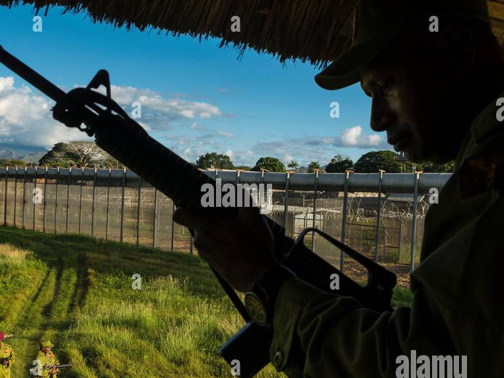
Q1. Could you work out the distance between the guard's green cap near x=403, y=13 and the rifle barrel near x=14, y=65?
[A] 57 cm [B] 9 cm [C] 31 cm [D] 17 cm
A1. A

